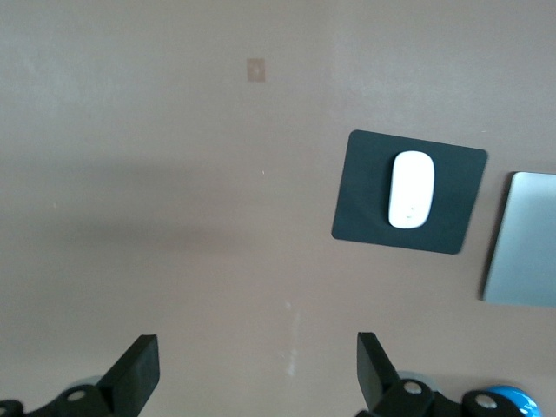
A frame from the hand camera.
Prompt: What's the offset between my fingertips and the white mouse, per axis of my own frame in mm?
Response: Right 195 millimetres, up 68 millimetres and forward 317 millimetres

